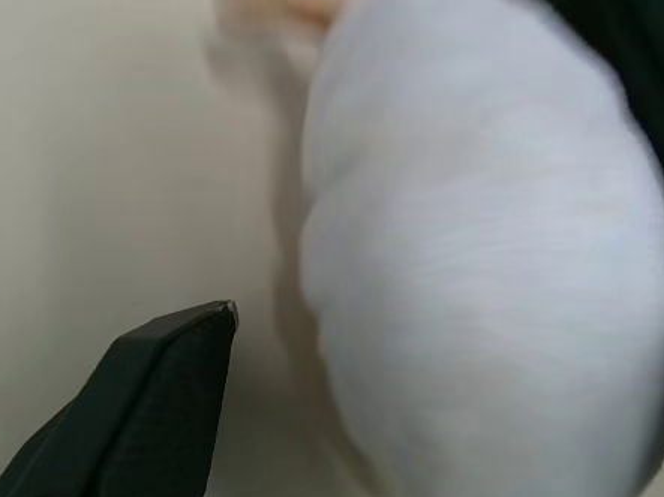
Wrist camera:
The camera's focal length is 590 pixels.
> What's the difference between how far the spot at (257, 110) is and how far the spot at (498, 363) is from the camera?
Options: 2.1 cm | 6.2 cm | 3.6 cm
6.2 cm
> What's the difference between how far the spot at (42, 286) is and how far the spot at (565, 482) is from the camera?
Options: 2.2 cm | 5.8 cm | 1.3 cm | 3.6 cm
3.6 cm
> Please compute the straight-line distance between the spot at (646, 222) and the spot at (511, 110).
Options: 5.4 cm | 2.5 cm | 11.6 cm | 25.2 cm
2.5 cm
